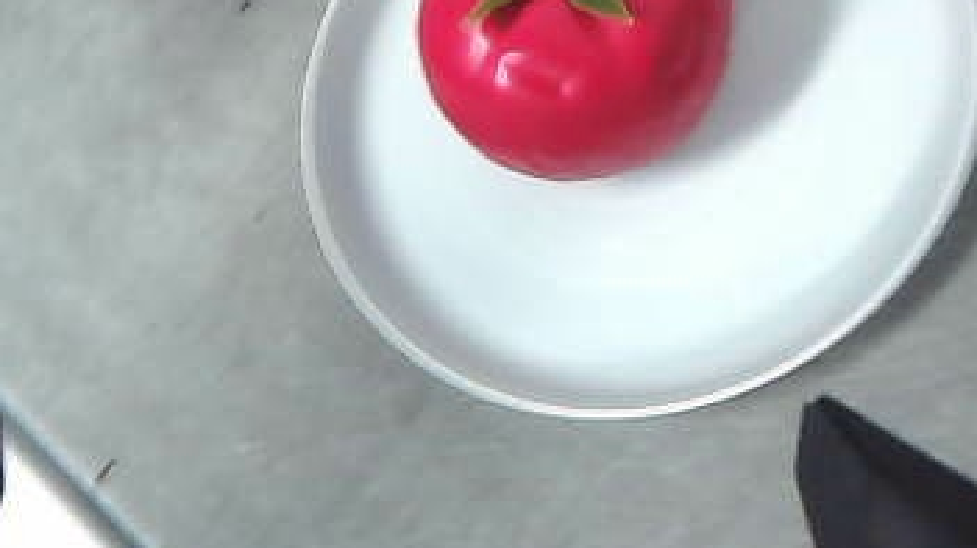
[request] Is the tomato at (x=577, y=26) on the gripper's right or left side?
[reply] right
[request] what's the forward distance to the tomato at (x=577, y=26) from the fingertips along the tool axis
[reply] roughly 17.8 centimeters
